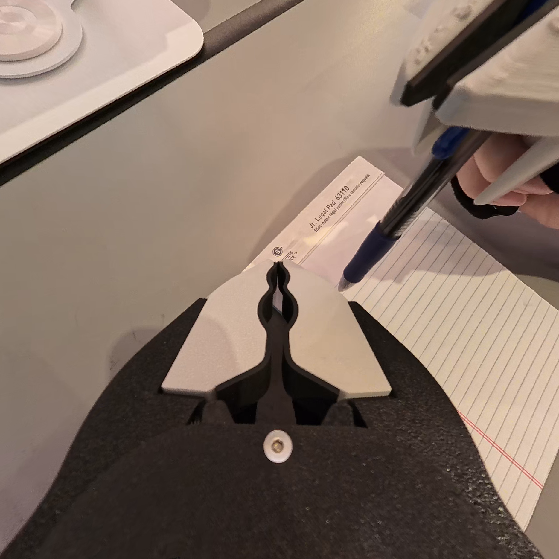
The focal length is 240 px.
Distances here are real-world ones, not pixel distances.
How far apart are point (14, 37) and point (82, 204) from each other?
132 mm

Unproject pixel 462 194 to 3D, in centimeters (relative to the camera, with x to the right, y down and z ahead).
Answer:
(10.7, -5.0, 14.0)

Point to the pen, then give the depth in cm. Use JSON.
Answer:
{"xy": [394, 232], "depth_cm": 9.7}

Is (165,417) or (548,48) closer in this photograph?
(548,48)

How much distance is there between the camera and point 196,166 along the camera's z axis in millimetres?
164

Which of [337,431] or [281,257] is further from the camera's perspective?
[281,257]

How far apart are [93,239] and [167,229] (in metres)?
0.042

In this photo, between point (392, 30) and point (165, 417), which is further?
point (392, 30)

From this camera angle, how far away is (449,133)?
62 millimetres

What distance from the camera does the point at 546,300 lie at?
0.541ft

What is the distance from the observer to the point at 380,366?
2.79 inches

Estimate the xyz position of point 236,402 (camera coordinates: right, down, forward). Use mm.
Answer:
(-12, 35, 70)

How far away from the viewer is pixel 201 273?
145 mm

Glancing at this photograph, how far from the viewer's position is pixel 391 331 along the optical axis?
0.485 ft

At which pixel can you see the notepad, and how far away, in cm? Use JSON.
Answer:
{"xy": [453, 316], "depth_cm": 15.5}

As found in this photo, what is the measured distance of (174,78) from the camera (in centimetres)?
18.3

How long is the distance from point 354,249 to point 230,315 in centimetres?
10.4

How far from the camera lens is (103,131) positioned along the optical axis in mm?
164

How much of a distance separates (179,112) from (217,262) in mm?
119
